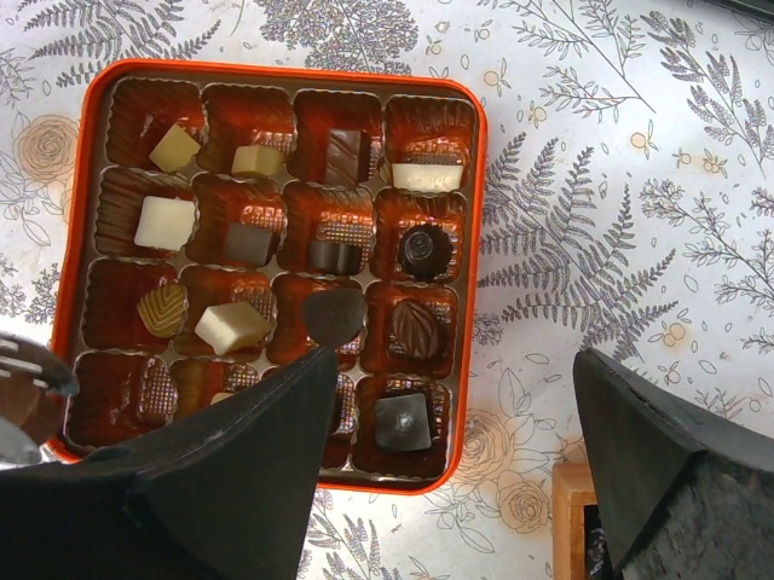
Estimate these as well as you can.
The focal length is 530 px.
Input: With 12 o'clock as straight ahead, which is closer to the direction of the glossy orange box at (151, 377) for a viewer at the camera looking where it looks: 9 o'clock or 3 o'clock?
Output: 9 o'clock.
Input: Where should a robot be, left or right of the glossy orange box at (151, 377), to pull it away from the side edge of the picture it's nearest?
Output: Right.
